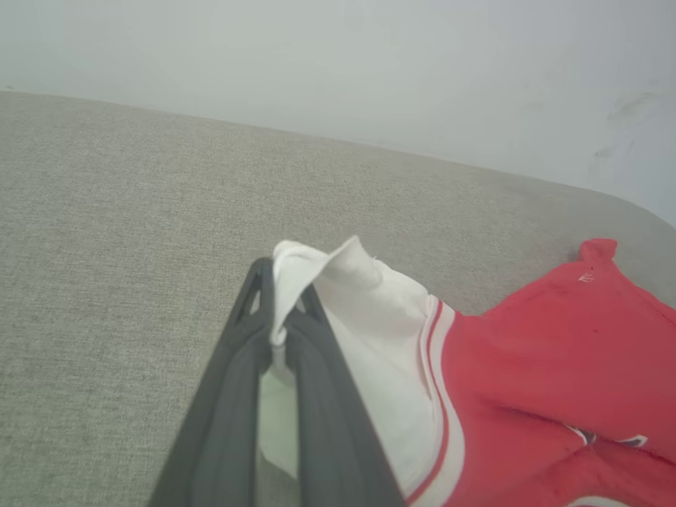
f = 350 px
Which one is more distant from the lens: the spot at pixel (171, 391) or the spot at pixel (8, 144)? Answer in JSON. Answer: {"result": "spot at pixel (8, 144)"}
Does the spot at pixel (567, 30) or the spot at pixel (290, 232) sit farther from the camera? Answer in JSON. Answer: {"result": "spot at pixel (567, 30)"}
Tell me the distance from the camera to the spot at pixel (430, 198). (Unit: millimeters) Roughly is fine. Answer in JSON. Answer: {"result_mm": 386}
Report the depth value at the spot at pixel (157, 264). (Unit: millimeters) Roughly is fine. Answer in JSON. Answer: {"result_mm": 213}
